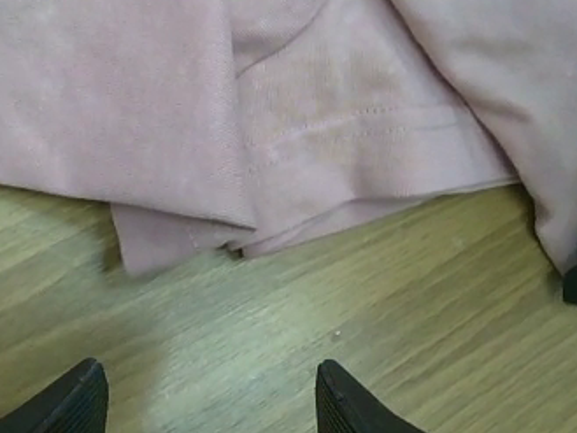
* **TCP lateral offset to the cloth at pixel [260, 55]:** right 1.3 cm
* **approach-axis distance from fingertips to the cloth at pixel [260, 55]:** 8.2 cm
